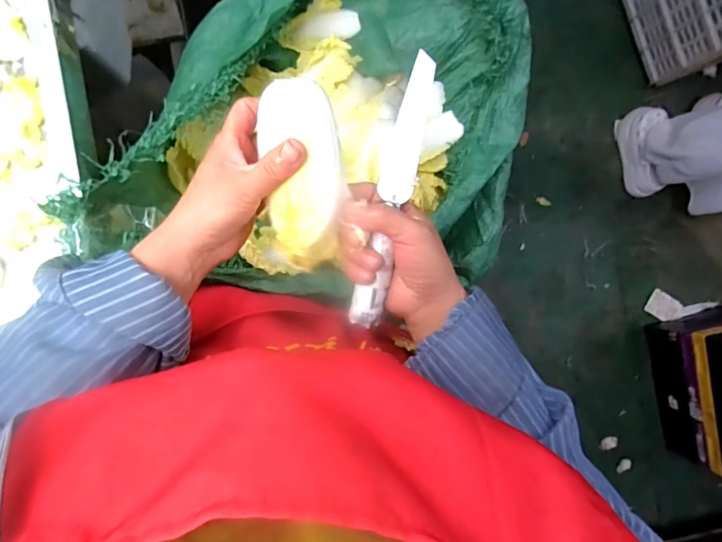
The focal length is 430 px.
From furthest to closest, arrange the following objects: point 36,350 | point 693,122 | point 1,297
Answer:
point 693,122 > point 1,297 > point 36,350

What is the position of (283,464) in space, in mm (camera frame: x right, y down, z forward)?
(-27, 69, 153)

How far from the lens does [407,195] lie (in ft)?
1.100

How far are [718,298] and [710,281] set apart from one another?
0.052m

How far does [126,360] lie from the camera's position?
0.282m

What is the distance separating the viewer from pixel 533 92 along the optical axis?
113.2 centimetres

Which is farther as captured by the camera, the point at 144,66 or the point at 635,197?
the point at 635,197

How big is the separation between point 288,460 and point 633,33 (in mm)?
1430

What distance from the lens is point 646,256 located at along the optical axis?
4.016 ft

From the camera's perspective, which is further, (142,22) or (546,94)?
(546,94)

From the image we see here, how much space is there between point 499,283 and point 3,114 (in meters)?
1.101

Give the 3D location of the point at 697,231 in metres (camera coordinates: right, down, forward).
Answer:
(0.928, -0.110, 1.191)

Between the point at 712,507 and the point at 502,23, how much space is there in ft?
5.033

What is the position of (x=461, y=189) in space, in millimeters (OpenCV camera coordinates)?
(122, -99, 523)

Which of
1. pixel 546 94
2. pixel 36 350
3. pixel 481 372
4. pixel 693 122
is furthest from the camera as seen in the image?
pixel 546 94

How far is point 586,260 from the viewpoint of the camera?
3.997 feet

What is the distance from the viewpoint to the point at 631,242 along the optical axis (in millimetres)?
1219

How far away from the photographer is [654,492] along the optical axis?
51.17 inches

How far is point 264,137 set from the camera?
12.30 inches

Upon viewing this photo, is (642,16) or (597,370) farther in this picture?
(597,370)

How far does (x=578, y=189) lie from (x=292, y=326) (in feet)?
3.565

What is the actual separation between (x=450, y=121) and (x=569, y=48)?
31.23 inches

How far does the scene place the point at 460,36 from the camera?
1.769ft
